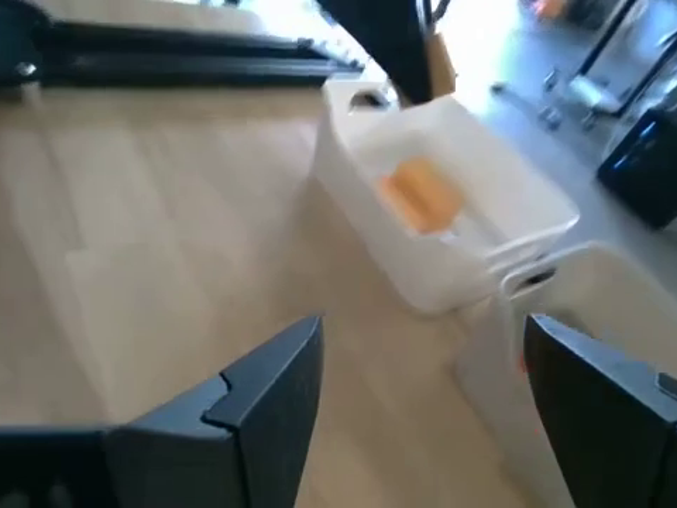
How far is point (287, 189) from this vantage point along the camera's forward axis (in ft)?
1.285

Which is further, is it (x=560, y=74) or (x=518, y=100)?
(x=560, y=74)

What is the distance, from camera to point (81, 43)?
16.46 inches

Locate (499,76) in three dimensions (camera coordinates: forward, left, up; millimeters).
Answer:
(3265, -1192, 1305)

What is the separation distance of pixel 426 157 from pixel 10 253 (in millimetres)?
340

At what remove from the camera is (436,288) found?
1.017ft

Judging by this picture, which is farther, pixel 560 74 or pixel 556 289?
pixel 560 74

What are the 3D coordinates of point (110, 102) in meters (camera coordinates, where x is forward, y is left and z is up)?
(0.404, 0.190, 0.127)

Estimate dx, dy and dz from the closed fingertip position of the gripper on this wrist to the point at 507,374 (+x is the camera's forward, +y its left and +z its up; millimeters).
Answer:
(152, -77, -52)

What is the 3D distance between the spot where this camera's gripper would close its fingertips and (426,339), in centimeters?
22.9

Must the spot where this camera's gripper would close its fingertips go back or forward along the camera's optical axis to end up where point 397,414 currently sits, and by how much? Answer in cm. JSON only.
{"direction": "forward", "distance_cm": 17.4}

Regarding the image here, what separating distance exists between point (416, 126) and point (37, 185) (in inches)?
12.46

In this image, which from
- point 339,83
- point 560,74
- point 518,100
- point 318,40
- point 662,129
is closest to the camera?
point 339,83

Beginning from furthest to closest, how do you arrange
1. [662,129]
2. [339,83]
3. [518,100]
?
[518,100]
[662,129]
[339,83]

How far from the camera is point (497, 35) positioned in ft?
12.723

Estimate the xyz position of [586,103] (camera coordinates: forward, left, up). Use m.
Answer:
(3.300, -1.884, 1.146)

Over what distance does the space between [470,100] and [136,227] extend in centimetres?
287.3

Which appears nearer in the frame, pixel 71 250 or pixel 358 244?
pixel 71 250

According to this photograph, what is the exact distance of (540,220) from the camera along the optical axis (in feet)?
1.222

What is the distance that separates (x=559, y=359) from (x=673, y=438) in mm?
30

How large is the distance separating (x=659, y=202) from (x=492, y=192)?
260.3 cm

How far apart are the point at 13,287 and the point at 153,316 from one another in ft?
0.241

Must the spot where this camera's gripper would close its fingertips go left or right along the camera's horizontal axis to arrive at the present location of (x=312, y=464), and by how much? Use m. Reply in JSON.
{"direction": "left", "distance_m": 0.035}

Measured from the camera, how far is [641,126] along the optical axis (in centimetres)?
241.5

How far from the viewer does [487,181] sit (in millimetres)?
434

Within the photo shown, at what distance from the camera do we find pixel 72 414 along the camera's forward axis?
0.768 ft

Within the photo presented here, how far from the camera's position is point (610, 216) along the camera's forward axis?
2.376 m
